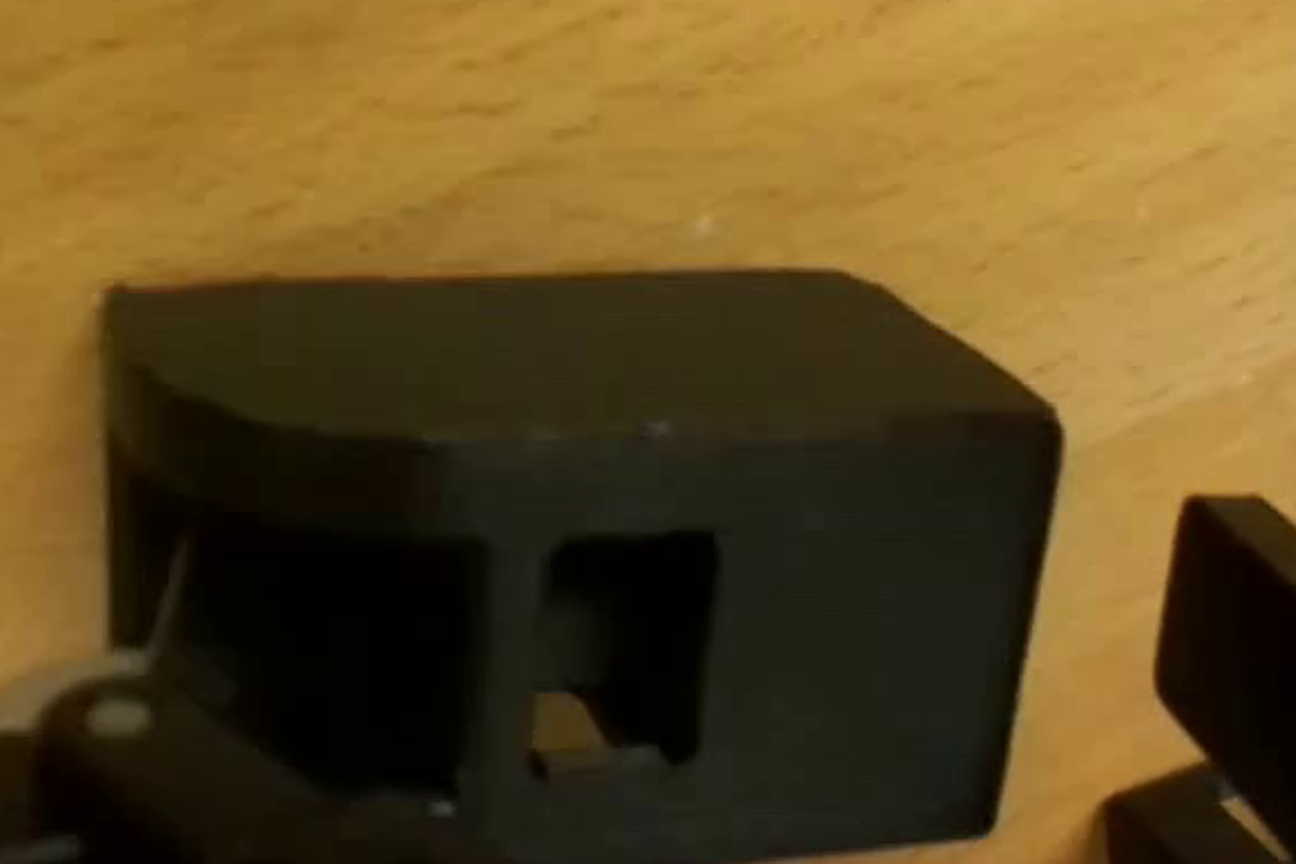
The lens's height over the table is 16.2 cm.
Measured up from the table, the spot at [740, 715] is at 4.0 cm.
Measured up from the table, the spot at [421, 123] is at 0.0 cm.
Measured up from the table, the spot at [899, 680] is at 3.9 cm.
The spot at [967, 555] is 3.9 cm above the table.
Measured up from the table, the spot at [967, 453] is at 3.9 cm.
